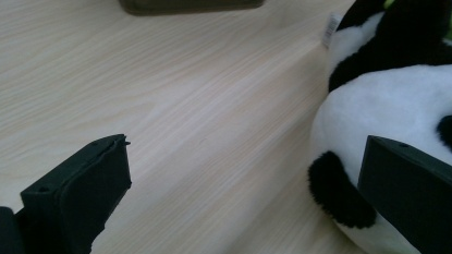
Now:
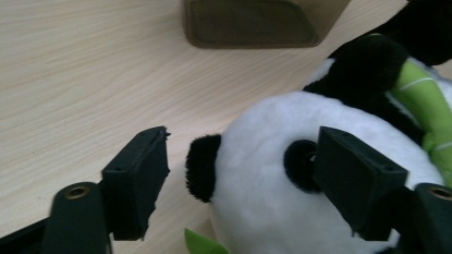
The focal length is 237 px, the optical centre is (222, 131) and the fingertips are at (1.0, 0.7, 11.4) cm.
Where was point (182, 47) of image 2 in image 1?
[117, 16]
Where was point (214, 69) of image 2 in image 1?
[151, 34]
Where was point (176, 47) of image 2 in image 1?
[111, 16]
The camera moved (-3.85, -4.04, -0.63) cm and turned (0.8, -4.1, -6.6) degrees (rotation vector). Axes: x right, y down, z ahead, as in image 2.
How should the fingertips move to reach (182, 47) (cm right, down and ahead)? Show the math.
Same point in image 1: (117, 16)
Lens distortion: small
Corrected for the turn = (117, 16) rotated by (-0.8, 4.1, 6.6) degrees = (150, 13)
Shift in y = 13 - 47 = -34 px
Pixels from centre = 13 - 131 = -118 px
Depth = (focal length × move down - pixels from centre × move ahead) / shift = (237 × (-4.04) - (-118) × (-0.63)) / (-34) = (-957.48 - 74.34) / (-34) = -1031.82 / (-34) = 30.3 cm
Right of the camera = (x - centre x) × depth / focal length = (182 - 222) × 30.3 / 237 = -5.1 cm
Down from the camera = (y - centre y) × depth / focal length = (47 - 131) × 30.3 / 237 = -10.7 cm
From the fingertips = (right, down, depth) - fingertips = (-5.1, -10.7, 30.3) - (1.0, 0.7, 11.4) = (-6.1, -11.4, 18.9) cm
Between the fingers? no
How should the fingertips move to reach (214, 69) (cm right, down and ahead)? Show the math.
Same point in image 1: (151, 34)
Lens distortion: small
Corrected for the turn = (151, 34) rotated by (-0.8, 4.1, 6.6) degrees = (181, 33)
Shift in y = 33 - 69 = -36 px
Pixels from centre = 33 - 131 = -98 px
Depth = (focal length × move down - pixels from centre × move ahead) / shift = (237 × (-4.04) - (-98) × (-0.63)) / (-36) = (-957.48 - 61.74) / (-36) = -1019.22 / (-36) = 28.3 cm
Right of the camera = (x - centre x) × depth / focal length = (214 - 222) × 28.3 / 237 = -1.0 cm
Down from the camera = (y - centre y) × depth / focal length = (69 - 131) × 28.3 / 237 = -7.4 cm
From the fingertips = (right, down, depth) - fingertips = (-1.0, -7.4, 28.3) - (1.0, 0.7, 11.4) = (-2.0, -8.1, 16.9) cm
Between the fingers? no
